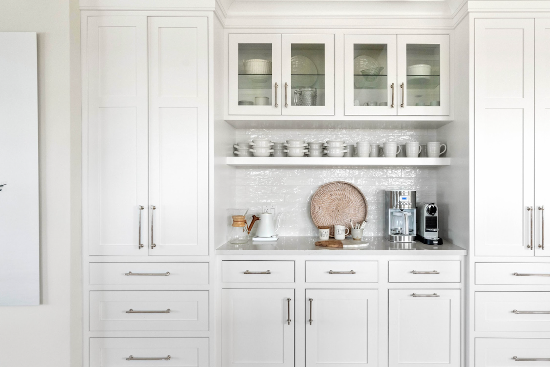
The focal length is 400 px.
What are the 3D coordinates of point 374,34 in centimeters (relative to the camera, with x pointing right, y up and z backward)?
(65, 97, -255)

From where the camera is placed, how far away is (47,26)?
2366 mm

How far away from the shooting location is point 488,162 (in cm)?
227

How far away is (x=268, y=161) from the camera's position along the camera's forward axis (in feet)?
8.84

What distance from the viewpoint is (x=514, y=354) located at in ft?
7.42

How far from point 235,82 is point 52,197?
125cm

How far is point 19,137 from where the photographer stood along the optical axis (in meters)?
2.33

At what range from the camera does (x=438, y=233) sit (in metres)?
2.78

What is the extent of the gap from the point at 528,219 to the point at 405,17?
147cm

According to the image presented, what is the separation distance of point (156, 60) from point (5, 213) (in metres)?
1.18

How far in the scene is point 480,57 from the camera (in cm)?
225

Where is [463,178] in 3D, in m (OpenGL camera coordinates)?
(1.16, 0.03, -2.37)

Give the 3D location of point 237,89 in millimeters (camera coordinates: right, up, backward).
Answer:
(-240, 617, -2651)

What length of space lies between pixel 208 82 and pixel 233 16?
21.9 inches

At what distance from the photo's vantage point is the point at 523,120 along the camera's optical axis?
223 cm

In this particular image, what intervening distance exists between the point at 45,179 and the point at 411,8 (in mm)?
2413

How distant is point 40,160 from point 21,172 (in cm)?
11

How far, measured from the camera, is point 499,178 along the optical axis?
226cm
